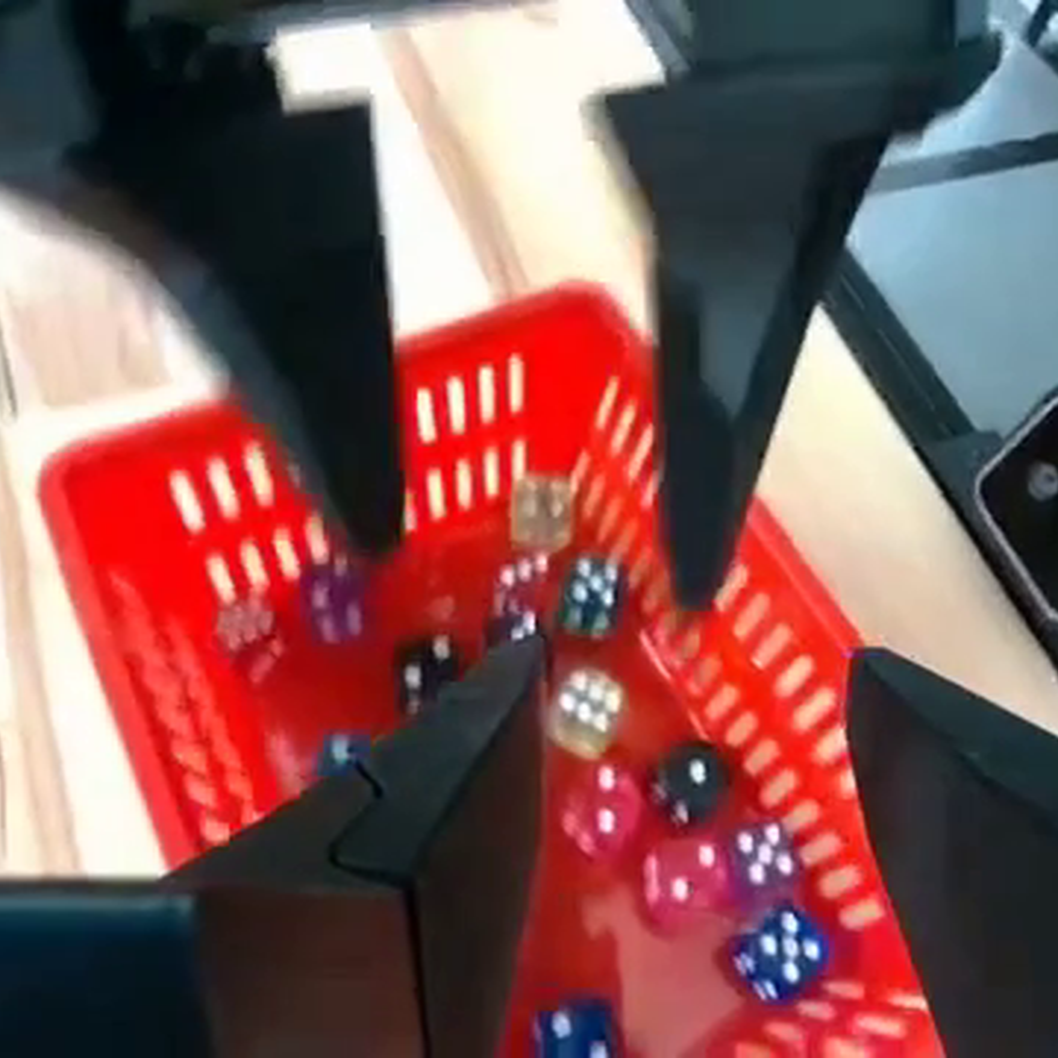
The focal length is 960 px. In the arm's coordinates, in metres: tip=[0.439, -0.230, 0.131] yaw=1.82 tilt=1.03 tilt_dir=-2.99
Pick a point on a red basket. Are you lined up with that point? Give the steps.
Red basket: at (183, 524)
Spot straight below the gripper: (590, 942)
Offset right in the picture ~ -0.085 m
Offset up in the picture ~ 0.063 m
Picture right, in the arm's axes = (cos(yaw), sin(yaw)) = (cos(1.82), sin(1.82)) = (-0.247, 0.969)
Picture up, in the arm's axes = (-sin(yaw), cos(yaw)) = (-0.969, -0.247)
Move = offset right * picture right + offset up * picture up = -0.085 * (-0.247, 0.969) + 0.063 * (-0.969, -0.247) = (-0.040, -0.098) m
Target = tip + move = (0.439, -0.230) + (-0.040, -0.098) = (0.399, -0.328) m
Length of the move = sqrt((-0.040)**2 + (-0.098)**2) = 0.106 m
Lined up (within 0.02 m)? 0.106 >= 0.02, so no
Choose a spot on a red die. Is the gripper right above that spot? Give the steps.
Red die: at (601, 812)
Spot straight below the gripper: (590, 942)
Offset right in the picture ~ 0.001 m
Offset up in the picture ~ 0.024 m
Picture right, in the arm's axes = (cos(yaw), sin(yaw)) = (cos(1.82), sin(1.82)) = (-0.247, 0.969)
Picture up, in the arm's axes = (-sin(yaw), cos(yaw)) = (-0.969, -0.247)
Move = offset right * picture right + offset up * picture up = 0.001 * (-0.247, 0.969) + 0.024 * (-0.969, -0.247) = (-0.024, -0.005) m
Target = tip + move = (0.439, -0.230) + (-0.024, -0.005) = (0.415, -0.235) m
Length of the move = sqrt((-0.024)**2 + (-0.005)**2) = 0.025 m
Lined up (within 0.02 m)? 0.025 >= 0.02, so no
